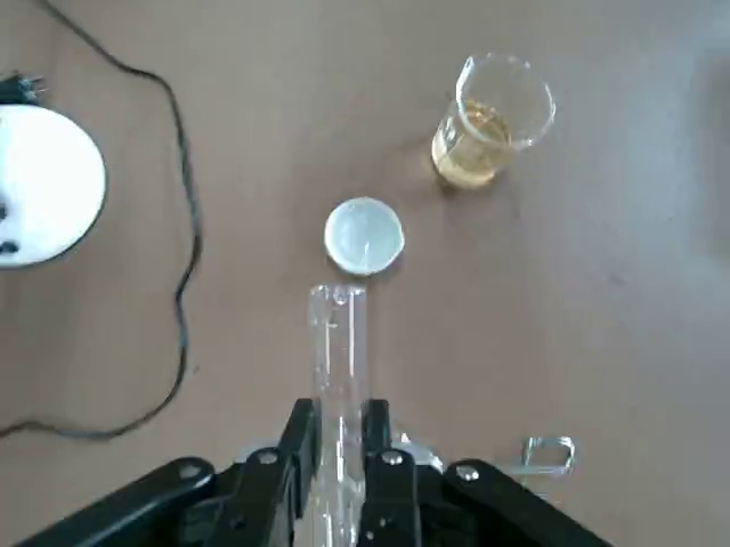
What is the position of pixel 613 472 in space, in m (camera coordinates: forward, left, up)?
(0.403, -0.226, -0.177)

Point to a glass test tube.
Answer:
(338, 342)

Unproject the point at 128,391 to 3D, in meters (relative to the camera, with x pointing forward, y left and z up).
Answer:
(0.364, 0.197, -0.093)

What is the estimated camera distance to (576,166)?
445 mm

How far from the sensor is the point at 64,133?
1.224ft

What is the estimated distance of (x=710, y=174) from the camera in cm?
46.3

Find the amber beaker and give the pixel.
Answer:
(489, 120)

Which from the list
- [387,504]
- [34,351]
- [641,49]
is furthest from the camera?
[641,49]

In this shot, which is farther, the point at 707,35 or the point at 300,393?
the point at 707,35

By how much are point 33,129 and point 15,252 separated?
10.3cm

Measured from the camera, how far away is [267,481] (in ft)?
0.33

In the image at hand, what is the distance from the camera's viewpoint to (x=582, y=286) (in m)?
0.43

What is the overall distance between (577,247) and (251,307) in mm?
315

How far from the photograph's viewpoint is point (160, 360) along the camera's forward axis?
0.37 m

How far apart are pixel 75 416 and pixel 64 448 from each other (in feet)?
0.08

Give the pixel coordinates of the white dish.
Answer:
(363, 237)

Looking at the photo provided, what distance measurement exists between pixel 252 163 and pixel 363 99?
124mm

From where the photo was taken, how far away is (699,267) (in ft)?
1.46

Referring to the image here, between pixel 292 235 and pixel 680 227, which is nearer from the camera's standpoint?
pixel 292 235

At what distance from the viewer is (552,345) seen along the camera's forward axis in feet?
1.36
